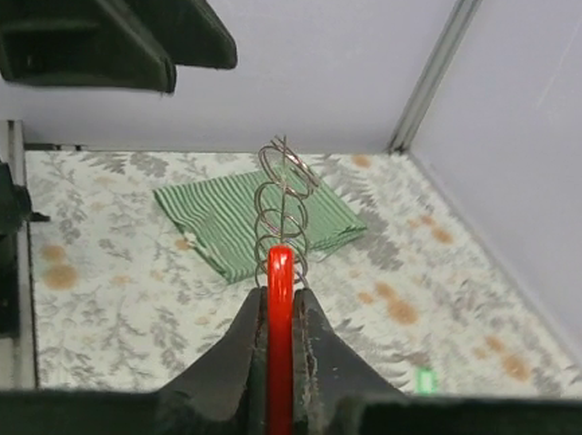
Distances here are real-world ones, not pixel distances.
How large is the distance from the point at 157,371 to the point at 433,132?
73.6 centimetres

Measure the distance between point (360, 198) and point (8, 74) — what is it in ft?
2.430

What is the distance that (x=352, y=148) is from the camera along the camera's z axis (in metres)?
1.111

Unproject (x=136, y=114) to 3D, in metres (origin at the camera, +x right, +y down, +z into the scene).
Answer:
(-0.256, -0.170, 0.873)

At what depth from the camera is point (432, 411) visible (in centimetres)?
3.3

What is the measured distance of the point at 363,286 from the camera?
0.756 metres

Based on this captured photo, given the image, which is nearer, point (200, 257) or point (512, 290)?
point (200, 257)

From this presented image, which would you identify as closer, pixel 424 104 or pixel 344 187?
pixel 344 187

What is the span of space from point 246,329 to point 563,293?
82.7 centimetres

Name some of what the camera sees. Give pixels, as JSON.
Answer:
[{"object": "keyring", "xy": [278, 287]}]

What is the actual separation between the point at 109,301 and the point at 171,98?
397 millimetres

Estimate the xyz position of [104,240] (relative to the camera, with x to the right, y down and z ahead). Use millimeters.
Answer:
(-243, 31, 680)

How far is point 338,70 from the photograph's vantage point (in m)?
0.960

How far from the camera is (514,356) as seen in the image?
738 mm

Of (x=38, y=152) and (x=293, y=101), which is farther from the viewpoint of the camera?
(x=293, y=101)

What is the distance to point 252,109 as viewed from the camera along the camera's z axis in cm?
95.0

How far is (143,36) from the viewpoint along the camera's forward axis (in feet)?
0.641

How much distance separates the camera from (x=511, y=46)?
0.879 metres
